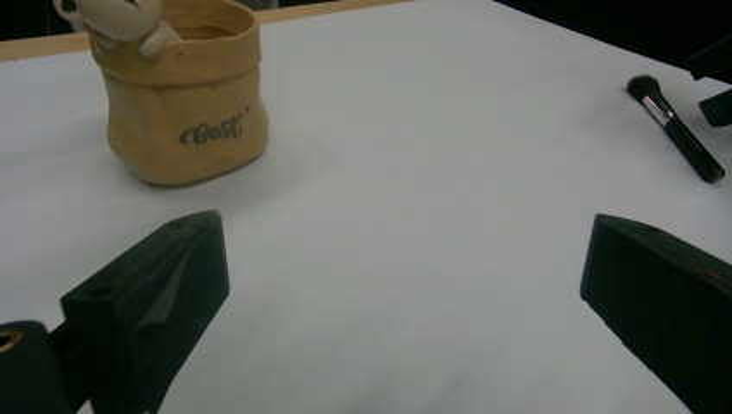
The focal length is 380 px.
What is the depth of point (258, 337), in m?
0.150
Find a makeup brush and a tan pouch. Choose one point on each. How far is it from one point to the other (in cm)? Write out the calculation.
Makeup brush: pixel (644, 88), depth ~ 35.9 cm
Tan pouch: pixel (187, 130), depth ~ 18.3 cm
Offset across the image ~ 36.5 cm
Depth offset = 35.9 - 18.3 = 17.6 cm
Distance = sqrt(offset across the image**2 + depth offset**2) = sqrt(36.5**2 + 17.6**2) = 40.5 cm
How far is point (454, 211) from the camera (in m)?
0.220
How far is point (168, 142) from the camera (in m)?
0.182
